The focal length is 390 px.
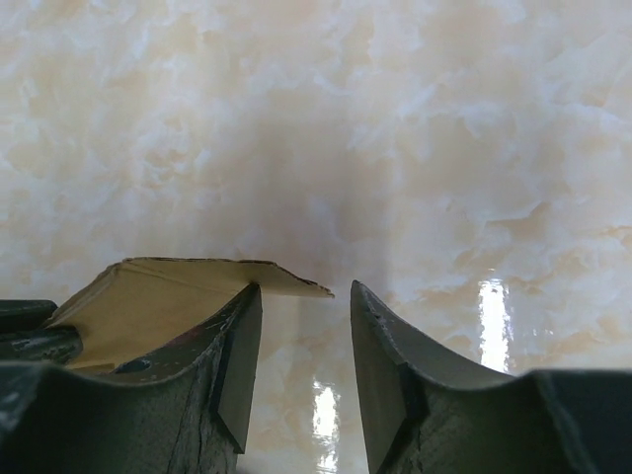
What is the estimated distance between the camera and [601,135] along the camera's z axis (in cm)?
17.3

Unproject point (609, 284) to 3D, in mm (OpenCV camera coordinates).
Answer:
(129, 20, 167)

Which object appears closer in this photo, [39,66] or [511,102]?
[511,102]

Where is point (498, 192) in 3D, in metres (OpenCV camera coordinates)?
(0.085, -0.022, 0.180)

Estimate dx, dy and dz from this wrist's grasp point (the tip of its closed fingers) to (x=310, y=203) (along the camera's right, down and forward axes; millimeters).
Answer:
(1, -39, 48)

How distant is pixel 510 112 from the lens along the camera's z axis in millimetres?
181

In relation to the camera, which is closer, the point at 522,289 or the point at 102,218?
the point at 522,289

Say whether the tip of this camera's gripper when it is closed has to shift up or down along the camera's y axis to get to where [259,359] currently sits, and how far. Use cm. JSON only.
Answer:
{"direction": "down", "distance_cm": 4.0}

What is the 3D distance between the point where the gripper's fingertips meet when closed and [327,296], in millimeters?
44

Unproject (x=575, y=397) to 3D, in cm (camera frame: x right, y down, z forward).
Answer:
(2.2, 1.3, 3.2)

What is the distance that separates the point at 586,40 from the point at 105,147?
0.255 meters

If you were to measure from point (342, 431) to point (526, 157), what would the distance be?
15.6 cm

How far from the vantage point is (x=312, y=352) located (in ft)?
0.625

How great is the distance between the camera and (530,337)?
0.564 feet

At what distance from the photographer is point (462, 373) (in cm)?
7.0

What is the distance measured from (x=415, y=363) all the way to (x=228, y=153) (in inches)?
6.43

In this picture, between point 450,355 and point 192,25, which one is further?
point 192,25

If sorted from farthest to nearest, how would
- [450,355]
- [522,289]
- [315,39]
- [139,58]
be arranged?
[139,58]
[315,39]
[522,289]
[450,355]

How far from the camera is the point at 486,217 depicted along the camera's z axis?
0.590 feet

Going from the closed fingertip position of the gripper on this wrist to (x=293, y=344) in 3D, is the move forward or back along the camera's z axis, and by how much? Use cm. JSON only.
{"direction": "forward", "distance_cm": 4.4}

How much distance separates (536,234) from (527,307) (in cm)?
3.3

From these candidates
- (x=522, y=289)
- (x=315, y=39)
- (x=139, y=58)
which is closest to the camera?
(x=522, y=289)

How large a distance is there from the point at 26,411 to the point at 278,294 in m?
0.164

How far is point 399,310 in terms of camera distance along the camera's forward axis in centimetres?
18.4

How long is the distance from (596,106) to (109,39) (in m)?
0.265

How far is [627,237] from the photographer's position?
16.7 centimetres

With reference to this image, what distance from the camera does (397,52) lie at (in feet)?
0.638
